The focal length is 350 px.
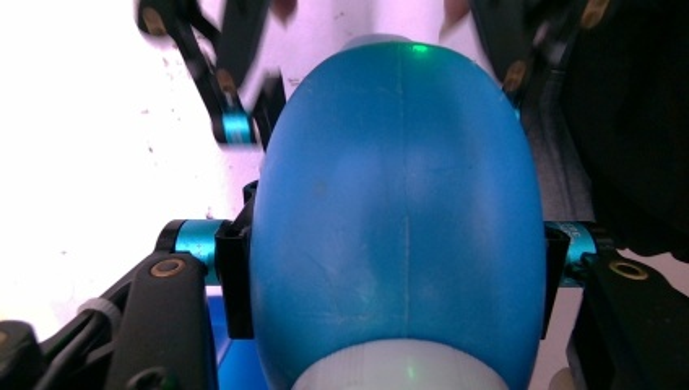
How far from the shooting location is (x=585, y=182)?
36.8 cm

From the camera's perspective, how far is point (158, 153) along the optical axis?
301 mm

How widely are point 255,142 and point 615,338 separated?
0.115 meters

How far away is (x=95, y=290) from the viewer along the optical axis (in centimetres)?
35.6

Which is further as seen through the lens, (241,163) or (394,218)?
(241,163)

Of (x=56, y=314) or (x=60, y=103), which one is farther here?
(x=56, y=314)

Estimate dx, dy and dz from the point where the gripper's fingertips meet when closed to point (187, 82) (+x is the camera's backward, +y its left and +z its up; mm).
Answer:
(-167, 134, 92)

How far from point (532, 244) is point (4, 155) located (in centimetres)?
41.1

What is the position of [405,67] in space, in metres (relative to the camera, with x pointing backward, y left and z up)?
(-0.072, -0.012, 0.026)

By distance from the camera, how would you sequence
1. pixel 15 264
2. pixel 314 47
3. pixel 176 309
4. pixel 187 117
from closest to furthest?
pixel 176 309, pixel 314 47, pixel 187 117, pixel 15 264

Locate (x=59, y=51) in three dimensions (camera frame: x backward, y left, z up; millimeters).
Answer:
(-273, 222, 112)

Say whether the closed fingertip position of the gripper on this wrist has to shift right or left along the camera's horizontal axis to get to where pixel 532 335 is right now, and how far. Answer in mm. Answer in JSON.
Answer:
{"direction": "right", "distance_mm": 26}

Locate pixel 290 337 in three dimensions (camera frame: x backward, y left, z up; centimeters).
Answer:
(-6.6, 1.0, -2.7)

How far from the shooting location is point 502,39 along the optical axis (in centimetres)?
10.5

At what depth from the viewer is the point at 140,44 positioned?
0.270m

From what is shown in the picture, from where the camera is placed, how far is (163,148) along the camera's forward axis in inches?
11.79

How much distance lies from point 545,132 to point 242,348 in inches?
14.24

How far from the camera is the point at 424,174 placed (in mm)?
65

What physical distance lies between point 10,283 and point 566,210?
0.585 meters

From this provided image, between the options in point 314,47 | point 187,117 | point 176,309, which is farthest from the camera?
point 187,117

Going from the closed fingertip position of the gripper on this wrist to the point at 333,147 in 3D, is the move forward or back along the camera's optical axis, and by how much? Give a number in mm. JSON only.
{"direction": "back", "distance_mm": 44}

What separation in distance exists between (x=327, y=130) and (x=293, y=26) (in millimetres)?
227

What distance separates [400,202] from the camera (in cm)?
6.4

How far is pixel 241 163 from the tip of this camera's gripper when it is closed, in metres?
0.217

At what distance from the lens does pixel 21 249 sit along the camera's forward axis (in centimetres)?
34.1

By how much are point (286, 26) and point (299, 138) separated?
0.742 feet
